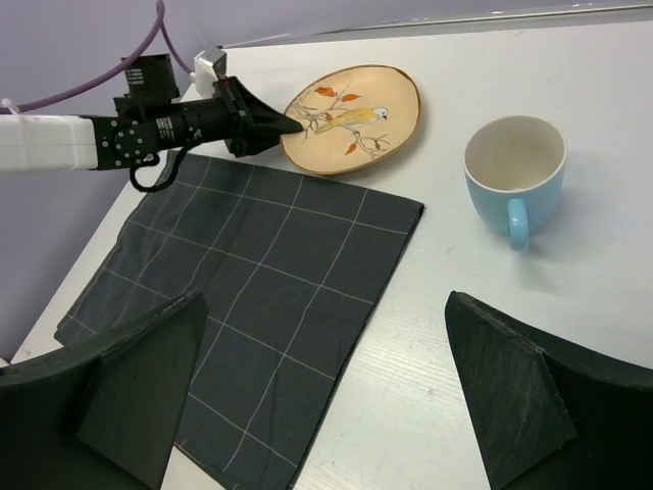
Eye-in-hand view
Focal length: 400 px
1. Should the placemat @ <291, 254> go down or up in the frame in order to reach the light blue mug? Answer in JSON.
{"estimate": "up"}
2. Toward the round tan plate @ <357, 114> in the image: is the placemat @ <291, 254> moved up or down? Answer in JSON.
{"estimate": "up"}
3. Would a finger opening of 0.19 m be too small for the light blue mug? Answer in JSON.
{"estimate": false}
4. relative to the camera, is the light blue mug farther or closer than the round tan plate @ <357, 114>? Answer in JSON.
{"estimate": "closer"}
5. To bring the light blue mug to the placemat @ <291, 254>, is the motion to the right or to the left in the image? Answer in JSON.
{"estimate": "left"}
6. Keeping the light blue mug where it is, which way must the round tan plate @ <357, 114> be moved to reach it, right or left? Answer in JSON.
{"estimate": "right"}
